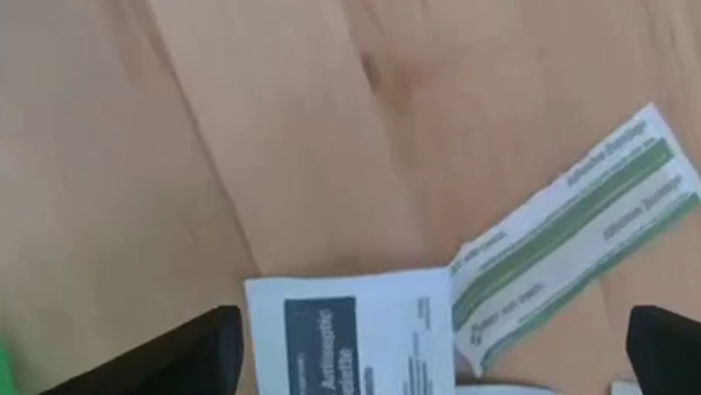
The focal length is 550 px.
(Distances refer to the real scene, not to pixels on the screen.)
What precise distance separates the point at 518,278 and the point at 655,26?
85 millimetres

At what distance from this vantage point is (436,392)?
0.529 feet

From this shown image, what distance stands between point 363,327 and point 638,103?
10.7 centimetres

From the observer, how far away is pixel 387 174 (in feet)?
0.521

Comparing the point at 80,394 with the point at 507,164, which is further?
the point at 507,164

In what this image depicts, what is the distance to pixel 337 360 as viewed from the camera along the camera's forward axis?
0.525ft

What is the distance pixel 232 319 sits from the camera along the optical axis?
102mm

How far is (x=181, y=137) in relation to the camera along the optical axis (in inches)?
6.05

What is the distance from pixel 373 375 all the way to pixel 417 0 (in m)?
0.107

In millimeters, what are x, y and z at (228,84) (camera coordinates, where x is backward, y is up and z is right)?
(-153, 30, -32)

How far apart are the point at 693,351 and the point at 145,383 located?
82 millimetres

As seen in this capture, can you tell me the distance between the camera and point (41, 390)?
0.514 feet

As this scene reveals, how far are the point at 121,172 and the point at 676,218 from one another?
16.5cm

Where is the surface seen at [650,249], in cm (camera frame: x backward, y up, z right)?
(-16.7, -1.6, 9.6)

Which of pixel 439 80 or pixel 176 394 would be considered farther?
pixel 439 80

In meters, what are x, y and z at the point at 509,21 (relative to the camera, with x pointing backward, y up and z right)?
(-0.157, 0.050, 0.046)

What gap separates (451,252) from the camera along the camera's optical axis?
0.533 feet

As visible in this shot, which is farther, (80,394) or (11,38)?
(11,38)

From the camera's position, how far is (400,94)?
15.7 centimetres

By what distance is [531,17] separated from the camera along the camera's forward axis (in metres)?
0.157

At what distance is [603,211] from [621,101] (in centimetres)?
3.4
